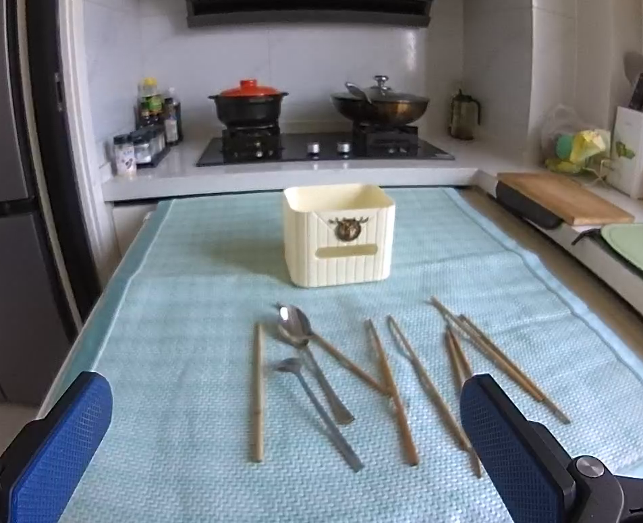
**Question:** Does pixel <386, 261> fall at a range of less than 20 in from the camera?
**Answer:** No

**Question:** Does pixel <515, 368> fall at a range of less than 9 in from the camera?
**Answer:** No

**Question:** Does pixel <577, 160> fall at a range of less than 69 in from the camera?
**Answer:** Yes

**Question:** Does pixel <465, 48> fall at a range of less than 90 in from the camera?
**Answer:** Yes

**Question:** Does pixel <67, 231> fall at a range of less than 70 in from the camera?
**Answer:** Yes

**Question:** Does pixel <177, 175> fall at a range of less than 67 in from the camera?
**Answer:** Yes

